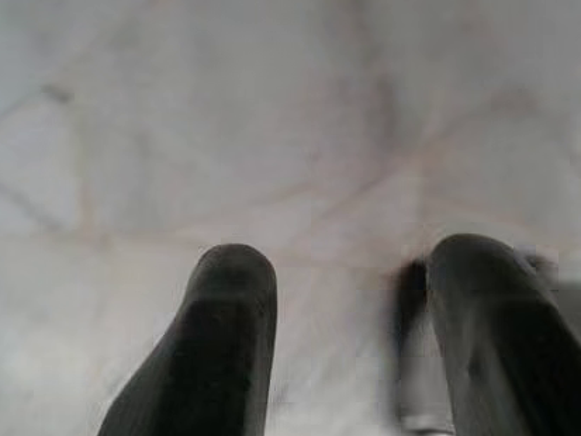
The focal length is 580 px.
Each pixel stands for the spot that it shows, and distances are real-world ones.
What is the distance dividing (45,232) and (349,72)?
15.25 inches

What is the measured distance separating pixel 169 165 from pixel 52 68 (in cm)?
17.2

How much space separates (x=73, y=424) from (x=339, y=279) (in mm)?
350

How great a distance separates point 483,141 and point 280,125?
22.4 cm

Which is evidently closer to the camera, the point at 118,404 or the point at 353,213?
the point at 118,404

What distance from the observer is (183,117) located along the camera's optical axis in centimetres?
64.9

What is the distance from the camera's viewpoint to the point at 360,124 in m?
0.635

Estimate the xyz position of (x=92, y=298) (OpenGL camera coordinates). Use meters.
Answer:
(-0.225, -0.093, -0.657)

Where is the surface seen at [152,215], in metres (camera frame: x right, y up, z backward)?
(-0.155, 0.002, -0.653)

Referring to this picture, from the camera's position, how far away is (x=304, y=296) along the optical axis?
640 millimetres

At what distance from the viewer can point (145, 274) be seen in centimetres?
65.4

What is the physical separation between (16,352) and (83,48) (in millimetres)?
355

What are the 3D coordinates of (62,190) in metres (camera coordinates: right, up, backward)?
(-0.258, 0.030, -0.660)

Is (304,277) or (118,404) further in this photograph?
(304,277)

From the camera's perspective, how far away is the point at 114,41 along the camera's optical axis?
0.656 metres

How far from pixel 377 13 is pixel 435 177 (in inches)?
7.54

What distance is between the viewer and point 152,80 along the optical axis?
25.66 inches

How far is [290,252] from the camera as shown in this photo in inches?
25.23

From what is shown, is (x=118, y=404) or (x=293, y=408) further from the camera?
(x=293, y=408)

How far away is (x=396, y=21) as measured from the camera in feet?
2.078

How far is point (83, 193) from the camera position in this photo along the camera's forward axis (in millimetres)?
659
